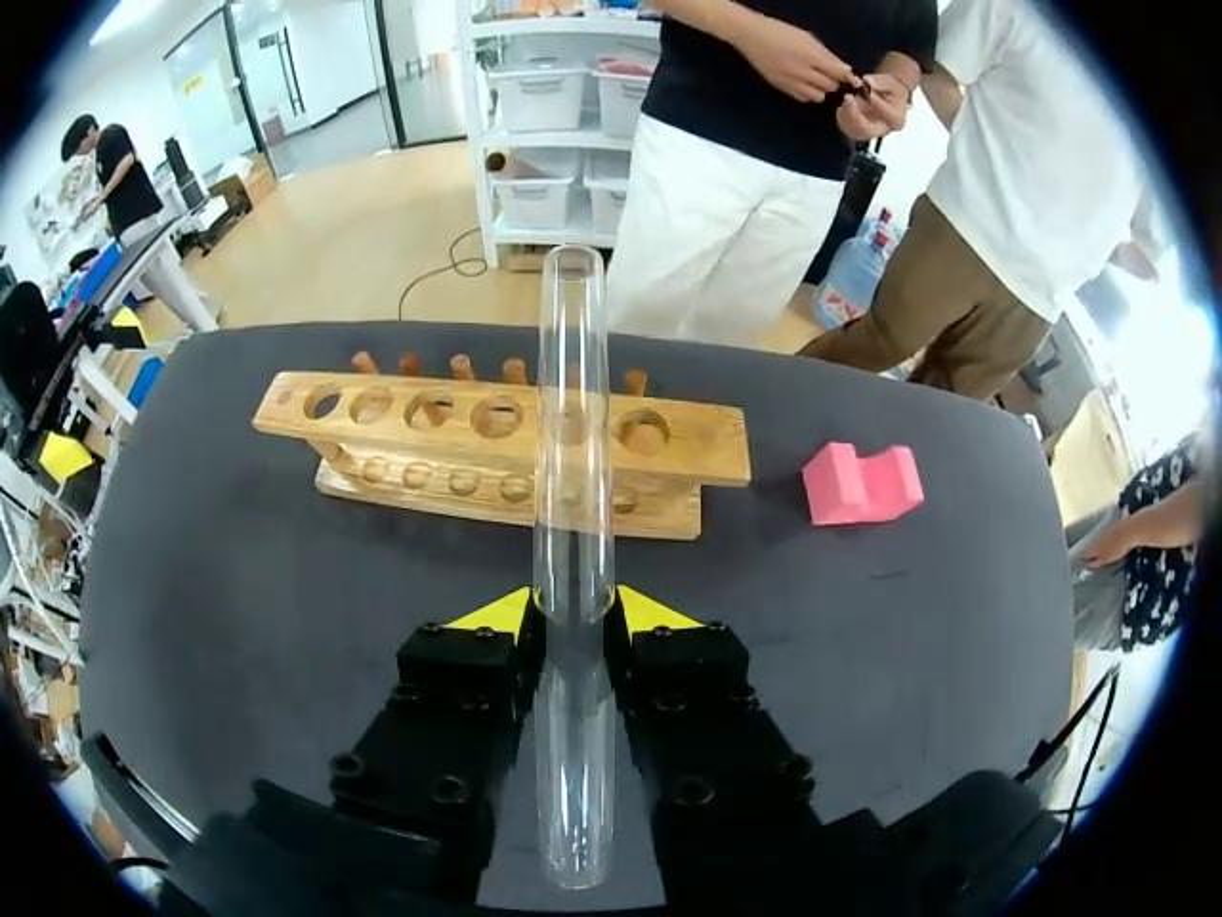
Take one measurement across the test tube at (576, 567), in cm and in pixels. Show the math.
Physical span: about 2.0 cm
Edges: (533, 567), (611, 567)
Span in the image = 611 - 533 = 78 px
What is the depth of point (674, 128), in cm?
40.3
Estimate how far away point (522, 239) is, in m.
1.376
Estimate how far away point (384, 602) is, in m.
0.198
